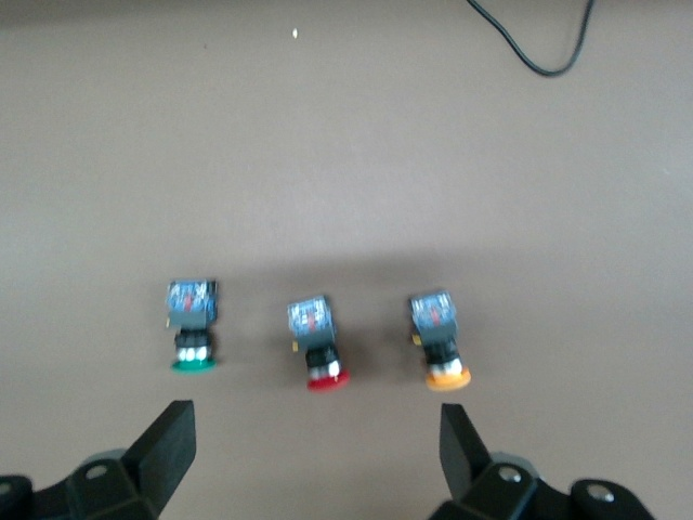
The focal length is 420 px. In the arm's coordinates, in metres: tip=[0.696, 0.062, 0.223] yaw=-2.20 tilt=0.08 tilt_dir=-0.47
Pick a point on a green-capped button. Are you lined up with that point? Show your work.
Green-capped button: pixel (193, 330)
Going straight down, the gripper lands at: (338, 319)
Gap right in the image ≈ -0.124 m
Gap up in the image ≈ -0.004 m
Image right, in the arm's axes = (cos(yaw), sin(yaw)) = (cos(-2.20), sin(-2.20)) = (-0.589, -0.808)
Image up, in the arm's axes = (-sin(yaw), cos(yaw)) = (0.808, -0.589)
Move = gap right · image right + gap up · image up = -0.124 · (-0.589, -0.808) + (-0.004) · (0.808, -0.589) = (0.070, 0.103) m
Target = tip + move = (0.696, 0.062) + (0.070, 0.103) = (0.766, 0.165) m
Length of the move = √(0.070² + 0.103²) = 0.125 m
Lined up (within 0.02 m)? 0.125 ≥ 0.02, so no
